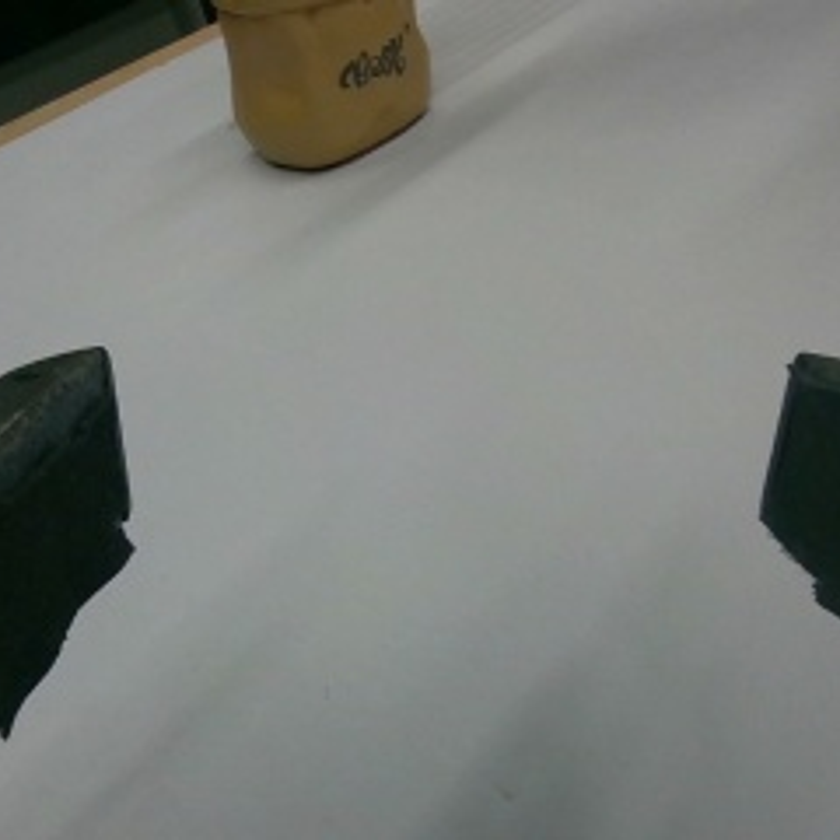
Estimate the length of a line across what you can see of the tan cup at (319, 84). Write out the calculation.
Actual size: about 7.9 cm
Opposite edges: (232, 84), (428, 84)
Size in the image = 428 - 232 = 196 px
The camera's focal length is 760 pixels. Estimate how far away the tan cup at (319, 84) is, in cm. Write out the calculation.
Distance from the camera = focal length * actual size / size in the image = 760 * 7.9 / 196 = 30.6 cm
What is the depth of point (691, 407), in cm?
18.3
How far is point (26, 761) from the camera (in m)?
0.149
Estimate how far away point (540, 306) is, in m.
0.221
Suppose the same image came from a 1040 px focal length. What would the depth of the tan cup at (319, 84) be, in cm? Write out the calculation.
Distance from the camera = focal length * actual size / size in the image = 1040 * 7.9 / 196 = 41.9 cm
